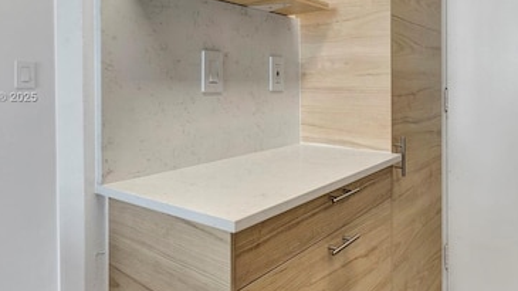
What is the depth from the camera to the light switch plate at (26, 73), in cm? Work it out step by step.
Edges: (25, 61), (25, 89)
Real size across the line of sight ~ 13.3 cm
Size in pixels = 89 - 61 = 28 px
Focal length ~ 430 px
Depth = focal length * real size / size in pixels = 430 * 13.3 / 28 = 204.2 cm
